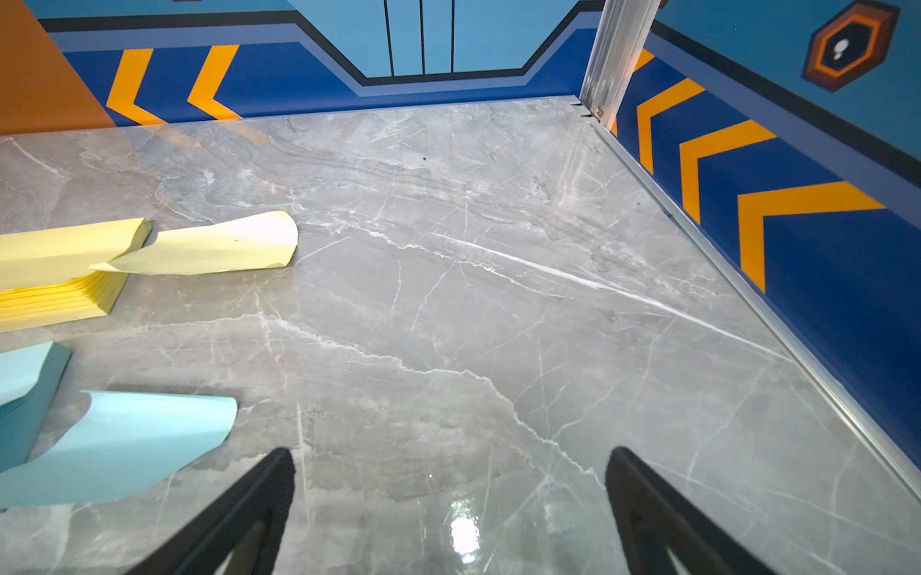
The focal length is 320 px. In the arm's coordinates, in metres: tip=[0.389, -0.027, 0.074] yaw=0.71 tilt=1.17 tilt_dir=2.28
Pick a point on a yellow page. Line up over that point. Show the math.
Yellow page: at (213, 248)
Where the gripper would land: (450, 502)
Gap right in the image ≈ -0.170 m
Gap up in the image ≈ 0.140 m
Image right, in the arm's axes = (cos(yaw), sin(yaw)) = (cos(0.71), sin(0.71)) = (0.758, 0.652)
Image up, in the arm's axes = (-sin(yaw), cos(yaw)) = (-0.652, 0.758)
Move = gap right * image right + gap up * image up = -0.170 * (0.758, 0.652) + 0.140 * (-0.652, 0.758) = (-0.220, -0.005) m
Target = tip + move = (0.389, -0.027) + (-0.220, -0.005) = (0.169, -0.032) m
Length of the move = sqrt((-0.220)^2 + (-0.005)^2) = 0.220 m
Already lined up (within 0.02 m)? 0.220 >= 0.02, so no
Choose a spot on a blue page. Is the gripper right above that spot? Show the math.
Blue page: at (125, 442)
Where the gripper would land: (450, 502)
Gap right in the image ≈ -0.156 m
Gap up in the image ≈ 0.019 m
Image right, in the arm's axes = (cos(yaw), sin(yaw)) = (cos(0.71), sin(0.71)) = (0.758, 0.652)
Image up, in the arm's axes = (-sin(yaw), cos(yaw)) = (-0.652, 0.758)
Move = gap right * image right + gap up * image up = -0.156 * (0.758, 0.652) + 0.019 * (-0.652, 0.758) = (-0.131, -0.087) m
Target = tip + move = (0.389, -0.027) + (-0.131, -0.087) = (0.258, -0.114) m
Length of the move = sqrt((-0.131)^2 + (-0.087)^2) = 0.157 m
Lined up (within 0.02 m)? 0.157 >= 0.02, so no
